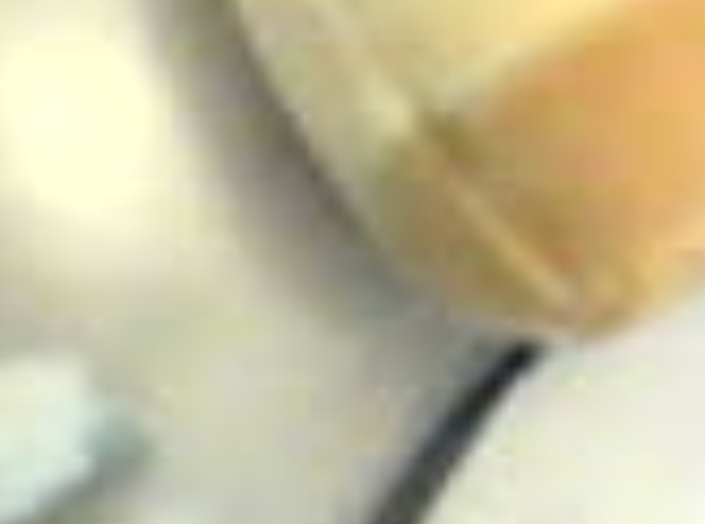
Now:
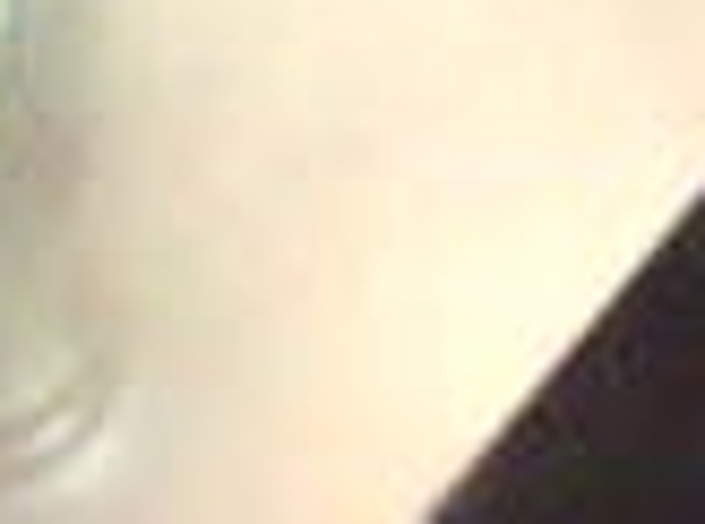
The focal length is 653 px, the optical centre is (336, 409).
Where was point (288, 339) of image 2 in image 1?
out of view
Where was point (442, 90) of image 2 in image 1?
out of view
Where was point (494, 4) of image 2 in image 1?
out of view
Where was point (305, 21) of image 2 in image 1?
out of view
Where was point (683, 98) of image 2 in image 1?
out of view
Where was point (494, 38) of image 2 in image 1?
out of view
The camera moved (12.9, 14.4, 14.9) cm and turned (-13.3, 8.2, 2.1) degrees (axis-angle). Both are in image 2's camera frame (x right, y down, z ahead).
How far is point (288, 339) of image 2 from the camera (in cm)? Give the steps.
In image 1: out of view, so can't triangulate
Depth ≈ 11.0 cm
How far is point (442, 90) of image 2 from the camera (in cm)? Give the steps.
In image 1: out of view, so can't triangulate
Depth ≈ 10.5 cm
